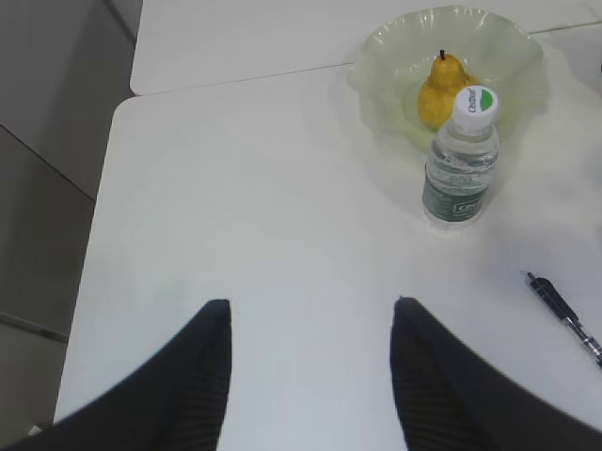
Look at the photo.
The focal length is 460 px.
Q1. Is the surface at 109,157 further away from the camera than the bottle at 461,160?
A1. Yep.

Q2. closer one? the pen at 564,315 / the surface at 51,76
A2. The pen at 564,315.

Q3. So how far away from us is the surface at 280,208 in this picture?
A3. ~21.4 inches.

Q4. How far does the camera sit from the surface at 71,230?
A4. ~47.1 inches.

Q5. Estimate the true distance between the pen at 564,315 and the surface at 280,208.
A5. ~12.0 inches.

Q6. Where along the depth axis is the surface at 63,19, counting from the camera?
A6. ~42.6 inches.

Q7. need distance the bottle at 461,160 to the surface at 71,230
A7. ~42.8 inches.

